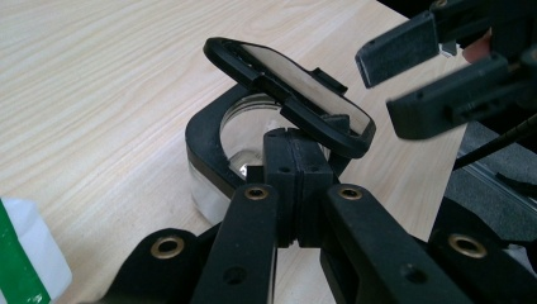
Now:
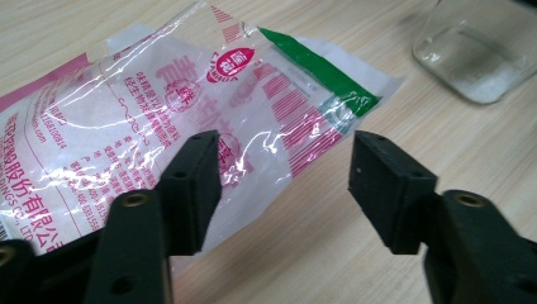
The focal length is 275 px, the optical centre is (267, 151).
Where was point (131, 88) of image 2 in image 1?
out of view
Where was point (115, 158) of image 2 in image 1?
out of view
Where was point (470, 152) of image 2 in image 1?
hidden
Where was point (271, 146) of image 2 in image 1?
out of view
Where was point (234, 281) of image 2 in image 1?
out of view
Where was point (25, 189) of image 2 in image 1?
out of view
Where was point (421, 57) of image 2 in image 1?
hidden
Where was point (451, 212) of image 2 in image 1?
on the gripper
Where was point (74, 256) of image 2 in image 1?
on the gripper
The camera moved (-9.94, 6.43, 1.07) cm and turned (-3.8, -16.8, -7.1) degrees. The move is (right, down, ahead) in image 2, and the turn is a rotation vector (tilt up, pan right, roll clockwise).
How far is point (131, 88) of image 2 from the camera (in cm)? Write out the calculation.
In image 1: out of view, so can't triangulate
Estimated depth ≈ 13.6 cm
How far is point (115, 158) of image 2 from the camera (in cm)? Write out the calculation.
In image 1: out of view, so can't triangulate
Estimated depth ≈ 13.3 cm
